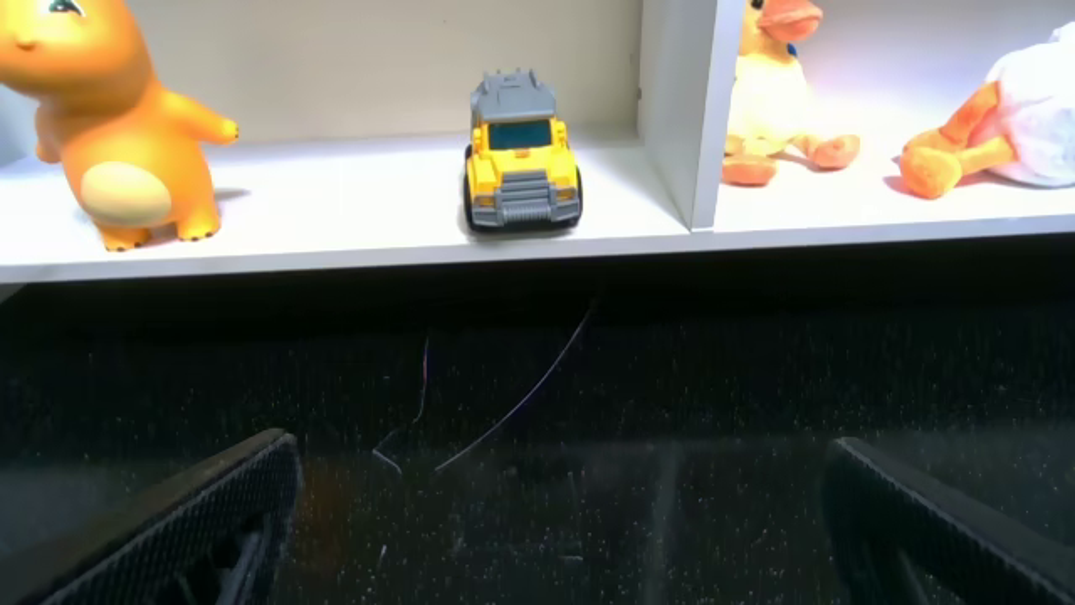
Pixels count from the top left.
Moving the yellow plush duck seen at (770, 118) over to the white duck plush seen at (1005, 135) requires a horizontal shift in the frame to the right.
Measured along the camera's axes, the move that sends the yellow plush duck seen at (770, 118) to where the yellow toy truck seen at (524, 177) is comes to 6 inches left, 2 inches down and 3 inches back.
